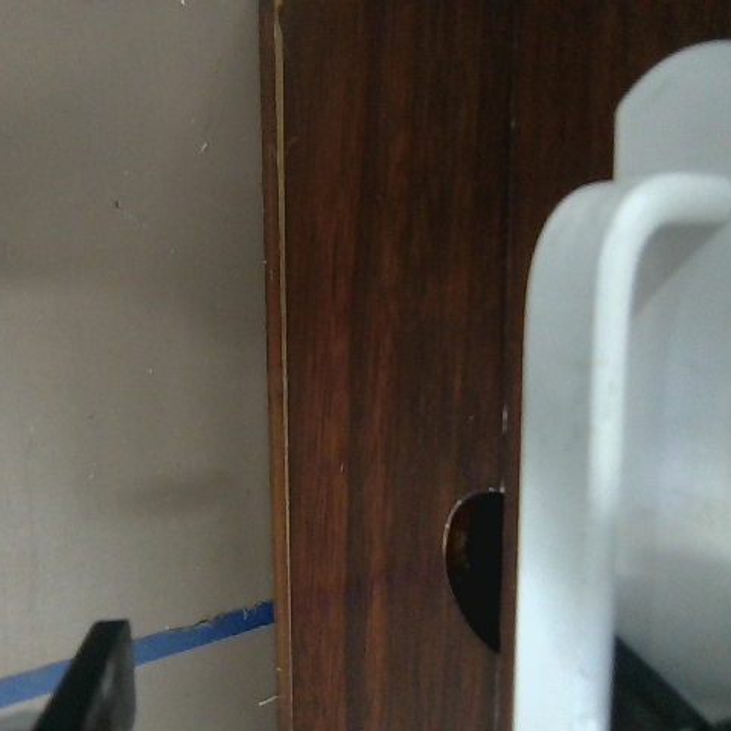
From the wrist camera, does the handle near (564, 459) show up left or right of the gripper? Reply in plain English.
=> To reach the handle near (564, 459), the hand has to go right.
